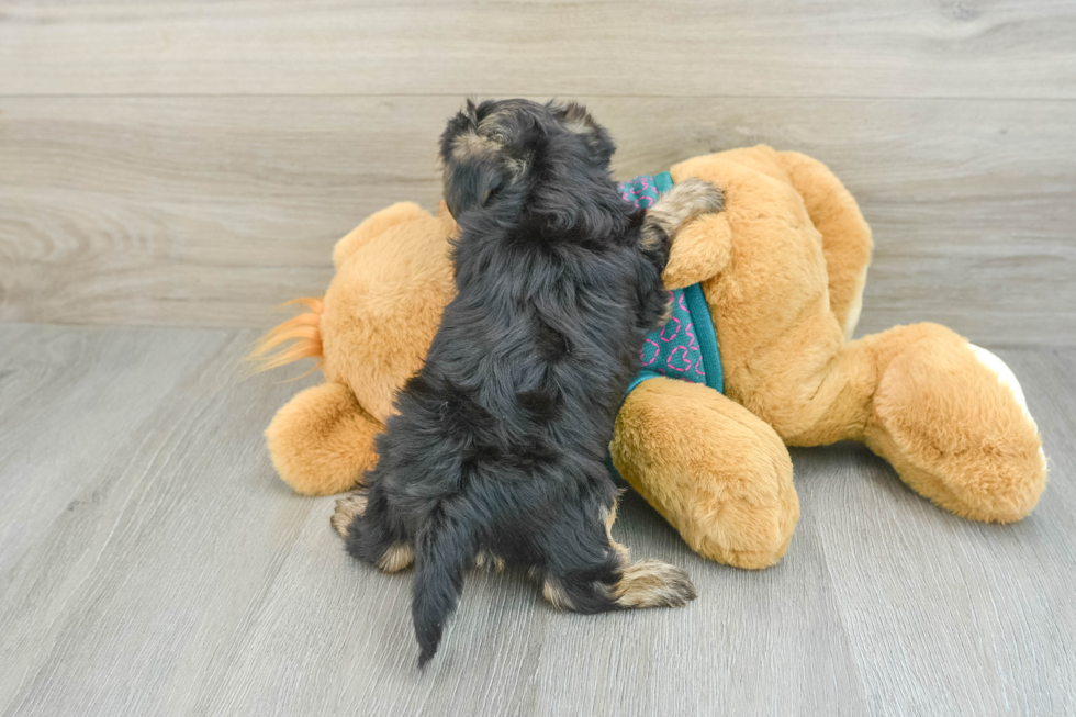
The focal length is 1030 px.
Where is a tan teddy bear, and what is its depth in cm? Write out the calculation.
Location: (672, 421)
Edge pixels: (271, 333), (1018, 393)
Span in the image = √((1018 - 271)² + (393 - 333)²) = 749 px
True span ≈ 41.7 cm
Distance = focal length · true span / span in the image = 1030 · 41.7 / 749 = 57.3 cm
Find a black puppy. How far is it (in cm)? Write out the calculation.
Location: (526, 372)
Edge pixels: (425, 662), (570, 104)
Span in the image = √((570 - 425)² + (662 - 104)²) = 577 px
True span ≈ 28.8 cm
Distance = focal length · true span / span in the image = 1030 · 28.8 / 577 = 51.4 cm
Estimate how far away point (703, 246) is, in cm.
53.9
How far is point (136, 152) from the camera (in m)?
0.753
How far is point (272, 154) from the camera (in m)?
0.735
